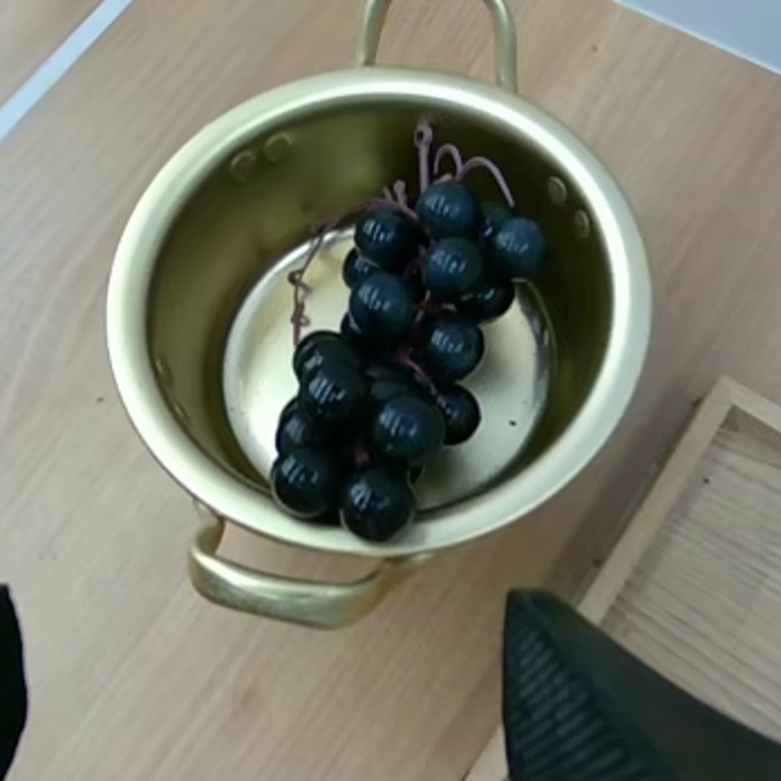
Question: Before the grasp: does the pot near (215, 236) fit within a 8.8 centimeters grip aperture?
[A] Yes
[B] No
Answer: B

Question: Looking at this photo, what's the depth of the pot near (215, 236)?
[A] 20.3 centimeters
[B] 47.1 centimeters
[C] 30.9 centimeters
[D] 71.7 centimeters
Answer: C

